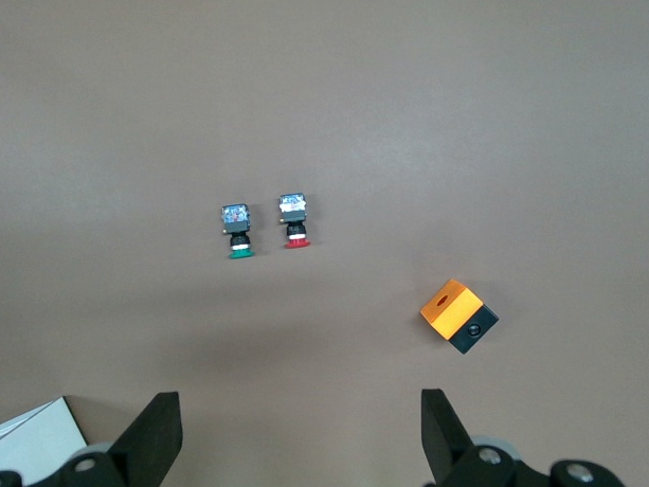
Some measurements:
- I need to know which of the surface at 133,479 and the surface at 152,70 is farther from the camera.
Options: the surface at 133,479 | the surface at 152,70
- the surface at 152,70
- Measure how far the red button near 295,219 and the surface at 569,452 are from each other.
Options: 58 centimeters | 126 centimeters | 274 centimeters
- 58 centimeters
- What distance is the red button near 295,219 from the camera at?
Options: 100 centimeters | 60 centimeters | 280 centimeters | 167 centimeters
- 60 centimeters
